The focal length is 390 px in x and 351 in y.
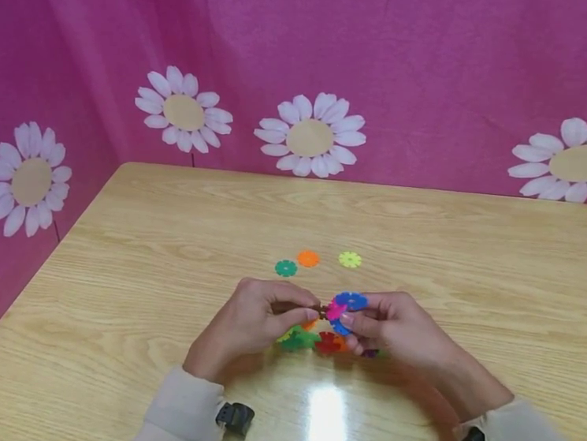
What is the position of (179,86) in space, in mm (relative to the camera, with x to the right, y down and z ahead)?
(-190, -252, 637)

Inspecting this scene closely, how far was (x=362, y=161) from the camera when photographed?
71.6cm

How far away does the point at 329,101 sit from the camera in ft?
2.09

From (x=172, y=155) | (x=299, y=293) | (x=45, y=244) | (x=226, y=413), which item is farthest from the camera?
(x=172, y=155)

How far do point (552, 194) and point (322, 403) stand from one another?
53.2 cm

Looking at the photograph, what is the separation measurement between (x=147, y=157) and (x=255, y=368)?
505 mm

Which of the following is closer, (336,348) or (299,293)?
(299,293)

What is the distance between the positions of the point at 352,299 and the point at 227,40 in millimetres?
415

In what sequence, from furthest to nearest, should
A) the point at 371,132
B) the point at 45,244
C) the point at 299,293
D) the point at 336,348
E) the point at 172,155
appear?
the point at 172,155 > the point at 371,132 > the point at 45,244 > the point at 336,348 > the point at 299,293

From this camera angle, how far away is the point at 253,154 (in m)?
0.73

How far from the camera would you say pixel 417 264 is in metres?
0.62

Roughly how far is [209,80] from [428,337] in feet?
1.62

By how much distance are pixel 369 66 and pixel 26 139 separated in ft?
1.61

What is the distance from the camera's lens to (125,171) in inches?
29.86

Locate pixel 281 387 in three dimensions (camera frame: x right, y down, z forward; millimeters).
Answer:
(-16, 218, 481)

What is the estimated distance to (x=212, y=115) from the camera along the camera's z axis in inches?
26.25

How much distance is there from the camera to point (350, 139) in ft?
2.24

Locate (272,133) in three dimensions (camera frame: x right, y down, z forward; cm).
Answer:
(-3.7, -16.6, 68.0)

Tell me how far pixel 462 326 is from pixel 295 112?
0.41 m

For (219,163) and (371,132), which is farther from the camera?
(219,163)

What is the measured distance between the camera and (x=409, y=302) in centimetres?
45.4

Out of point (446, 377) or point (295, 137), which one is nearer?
point (446, 377)

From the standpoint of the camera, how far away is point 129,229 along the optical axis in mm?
649
